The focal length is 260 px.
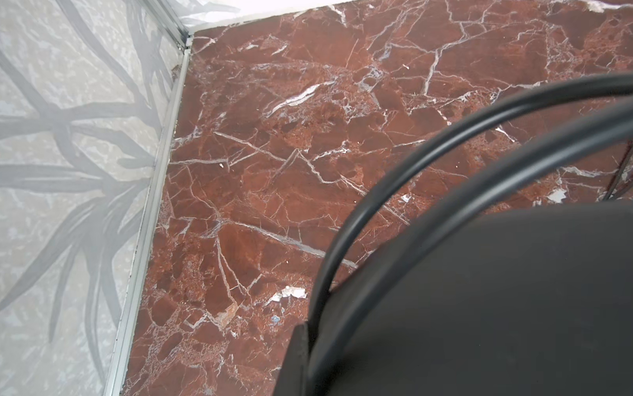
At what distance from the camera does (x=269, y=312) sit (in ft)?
1.11

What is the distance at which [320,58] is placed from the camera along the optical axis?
1.469 feet

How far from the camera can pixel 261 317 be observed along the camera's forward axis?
1.107 ft

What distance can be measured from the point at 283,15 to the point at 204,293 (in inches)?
18.82

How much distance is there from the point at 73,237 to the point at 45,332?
0.11m

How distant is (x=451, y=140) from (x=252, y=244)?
330 millimetres

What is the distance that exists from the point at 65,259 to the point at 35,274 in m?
0.04

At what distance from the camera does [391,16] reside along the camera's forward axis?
44.8cm

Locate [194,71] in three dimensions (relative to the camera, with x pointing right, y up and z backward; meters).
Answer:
(-0.232, 0.225, -0.496)

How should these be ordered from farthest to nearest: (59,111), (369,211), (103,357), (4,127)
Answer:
(103,357) > (59,111) > (4,127) > (369,211)

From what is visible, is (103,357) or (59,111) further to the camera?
(103,357)

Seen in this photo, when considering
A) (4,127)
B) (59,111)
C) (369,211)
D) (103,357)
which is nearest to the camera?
(369,211)

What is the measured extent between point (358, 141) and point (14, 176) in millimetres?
427

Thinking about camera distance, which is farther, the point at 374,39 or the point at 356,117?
the point at 374,39

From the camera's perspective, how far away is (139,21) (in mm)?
485

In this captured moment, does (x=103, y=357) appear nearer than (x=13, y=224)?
No

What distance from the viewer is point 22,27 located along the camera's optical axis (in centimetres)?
31.8

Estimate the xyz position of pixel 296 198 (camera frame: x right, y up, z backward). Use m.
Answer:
(-0.029, 0.000, -0.378)

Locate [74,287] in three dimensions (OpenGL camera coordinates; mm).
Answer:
(-335, -115, -366)

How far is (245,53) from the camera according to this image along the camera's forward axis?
486 mm

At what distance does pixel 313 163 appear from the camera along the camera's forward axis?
1.277ft

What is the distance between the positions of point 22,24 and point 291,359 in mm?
492

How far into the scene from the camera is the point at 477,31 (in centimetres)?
40.6
